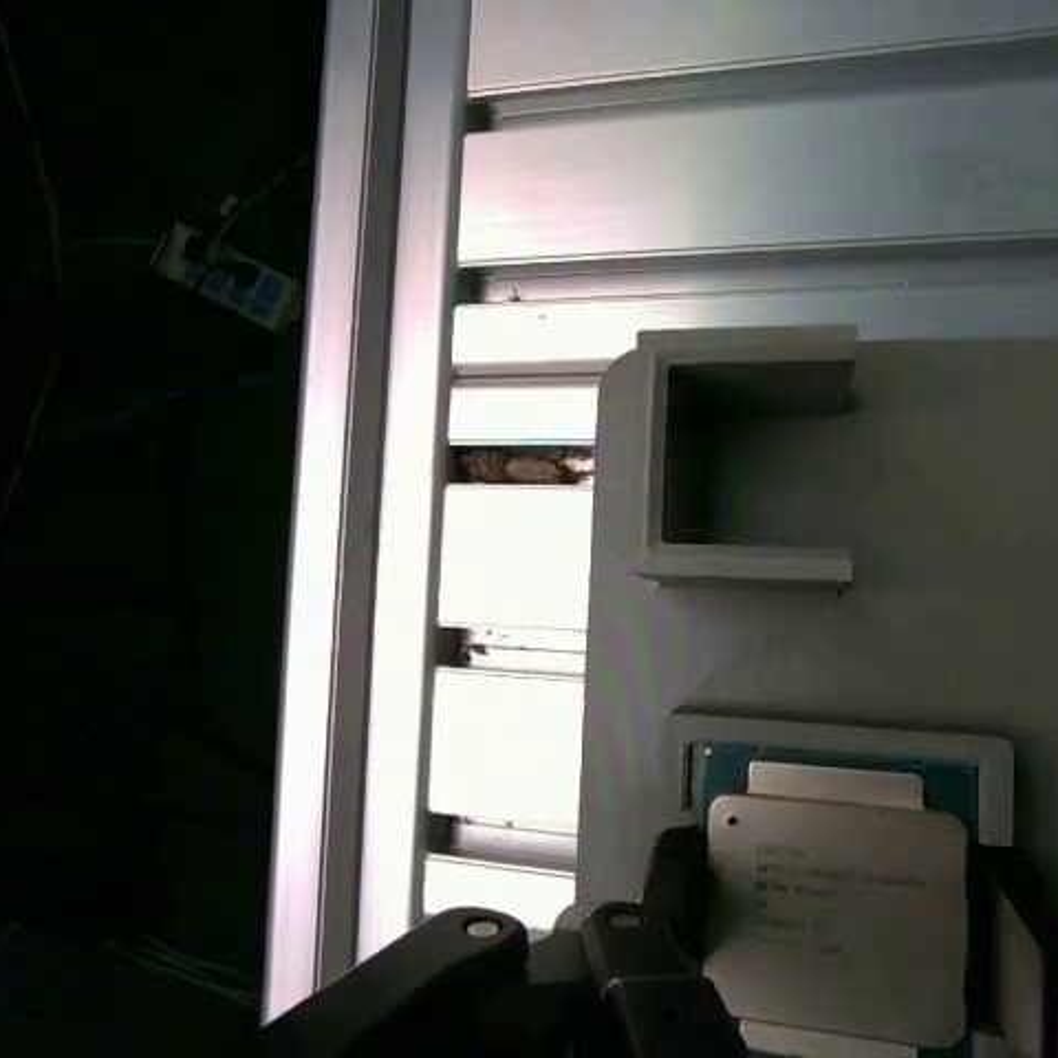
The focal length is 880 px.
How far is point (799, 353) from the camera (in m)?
0.130
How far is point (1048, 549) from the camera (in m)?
0.150
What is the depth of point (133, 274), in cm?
111.4
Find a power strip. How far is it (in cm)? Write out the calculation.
Location: (270, 298)
Edges: (217, 303), (242, 254)
Size in the image = sqrt((242 - 217)**2 + (303 - 254)**2) = 55 px
Real size ~ 6.8 cm
Depth = focal length * real size / size in the image = 880 * 6.8 / 55 = 108.8 cm
